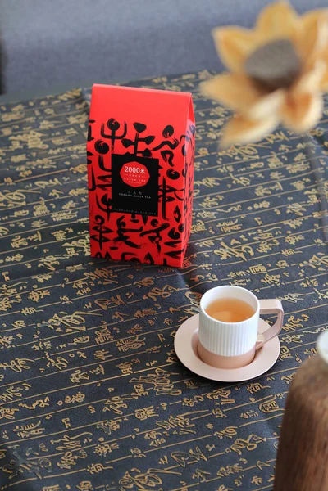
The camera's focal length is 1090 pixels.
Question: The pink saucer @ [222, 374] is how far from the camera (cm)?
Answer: 114.1 centimeters

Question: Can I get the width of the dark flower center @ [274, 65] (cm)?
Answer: 4.0 centimeters

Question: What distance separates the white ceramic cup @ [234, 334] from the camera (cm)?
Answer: 111.3 centimeters

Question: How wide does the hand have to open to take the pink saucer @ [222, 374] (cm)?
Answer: 10.7 centimeters

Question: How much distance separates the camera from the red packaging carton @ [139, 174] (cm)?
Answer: 125.3 centimeters

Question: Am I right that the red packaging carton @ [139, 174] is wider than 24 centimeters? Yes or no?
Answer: no

